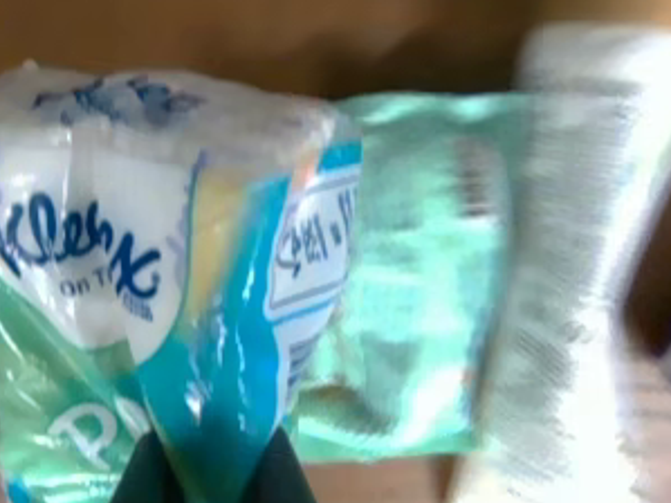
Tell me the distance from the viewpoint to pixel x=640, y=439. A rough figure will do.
30 centimeters
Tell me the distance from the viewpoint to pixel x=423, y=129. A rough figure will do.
22 centimeters
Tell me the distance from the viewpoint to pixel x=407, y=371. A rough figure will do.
22 centimeters
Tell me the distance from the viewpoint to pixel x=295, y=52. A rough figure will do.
23 centimeters
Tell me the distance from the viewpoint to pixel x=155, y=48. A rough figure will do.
23 centimeters
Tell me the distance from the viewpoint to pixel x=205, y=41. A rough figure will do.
23 centimeters
